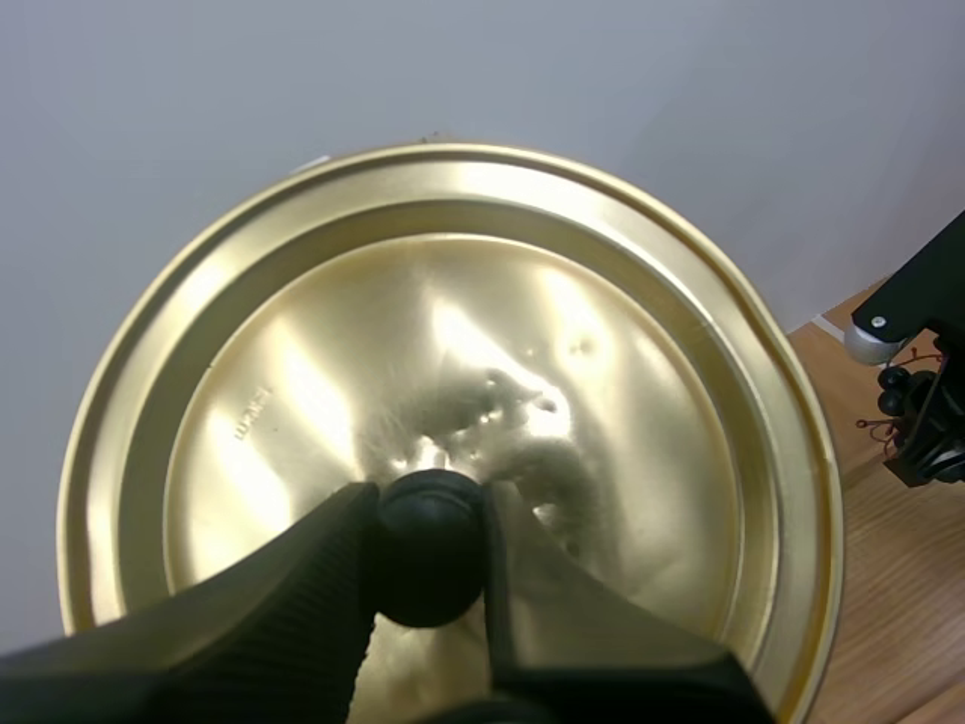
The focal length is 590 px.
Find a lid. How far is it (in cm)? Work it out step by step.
Location: (490, 312)
Edges: (99, 365), (832, 457)
Size in the image = √((832 - 99)² + (457 - 365)²) = 739 px
Actual size ≈ 16.7 cm
Distance = focal length × actual size / size in the image = 590 × 16.7 / 739 = 13.3 cm
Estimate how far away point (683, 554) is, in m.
0.136
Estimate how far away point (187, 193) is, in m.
0.288
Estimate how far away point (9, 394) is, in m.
0.309
